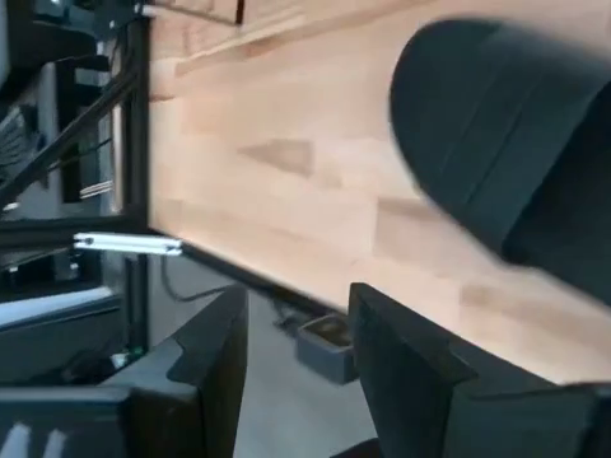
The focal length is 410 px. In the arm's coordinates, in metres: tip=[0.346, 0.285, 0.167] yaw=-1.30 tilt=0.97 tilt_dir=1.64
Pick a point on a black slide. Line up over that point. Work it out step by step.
Black slide: at (527, 118)
Going straight down, the gripper lands at: (514, 244)
Gap right in the picture ≈ -0.001 m
Gap up in the picture ≈ 0.051 m
Picture right, in the arm's axes = (cos(yaw), sin(yaw)) = (cos(-1.30), sin(-1.30)) = (0.267, -0.964)
Picture up, in the arm's axes = (-sin(yaw), cos(yaw)) = (0.964, 0.267)
Move = gap right × picture right + gap up × picture up = -0.001 × (0.267, -0.964) + 0.051 × (0.964, 0.267) = (0.049, 0.015) m
New position = tip + move = (0.346, 0.285) + (0.049, 0.015) = (0.395, 0.300) m
Length of the move = √(0.049² + 0.015²) = 0.051 m
Lined up to begin with (within 0.02 m)? 0.051 ≥ 0.02, so no
